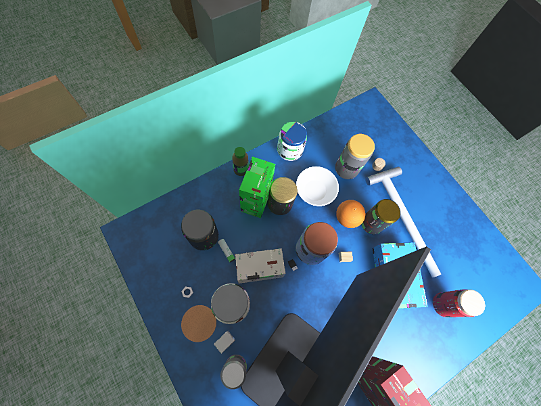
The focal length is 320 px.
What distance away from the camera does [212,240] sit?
32.20 inches

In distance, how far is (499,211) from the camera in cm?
168.1

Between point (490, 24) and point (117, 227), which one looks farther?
point (490, 24)

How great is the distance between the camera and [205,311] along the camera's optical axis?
813 mm

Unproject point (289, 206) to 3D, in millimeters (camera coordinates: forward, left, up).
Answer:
(854, -50, -8)

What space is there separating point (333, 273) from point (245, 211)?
298mm

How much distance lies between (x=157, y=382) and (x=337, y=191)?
109.7 centimetres

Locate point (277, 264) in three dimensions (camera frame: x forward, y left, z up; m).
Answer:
(0.797, -0.018, -0.154)

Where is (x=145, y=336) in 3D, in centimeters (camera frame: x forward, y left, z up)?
(137.3, 54.1, -57.9)

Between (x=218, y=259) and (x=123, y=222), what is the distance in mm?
287

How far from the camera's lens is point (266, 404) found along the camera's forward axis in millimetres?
745

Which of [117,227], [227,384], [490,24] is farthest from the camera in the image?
[490,24]

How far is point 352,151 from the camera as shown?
0.84 meters

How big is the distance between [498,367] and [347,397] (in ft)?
4.80

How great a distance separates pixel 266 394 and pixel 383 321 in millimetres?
465

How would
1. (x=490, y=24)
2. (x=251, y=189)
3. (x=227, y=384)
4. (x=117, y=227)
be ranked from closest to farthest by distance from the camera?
(x=227, y=384) < (x=251, y=189) < (x=117, y=227) < (x=490, y=24)

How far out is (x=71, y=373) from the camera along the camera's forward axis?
4.295 ft

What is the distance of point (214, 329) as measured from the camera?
0.80m

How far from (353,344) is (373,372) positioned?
247 millimetres

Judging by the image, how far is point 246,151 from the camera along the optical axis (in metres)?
1.32

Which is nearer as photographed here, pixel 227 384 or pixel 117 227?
pixel 227 384

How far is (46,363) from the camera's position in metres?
1.32
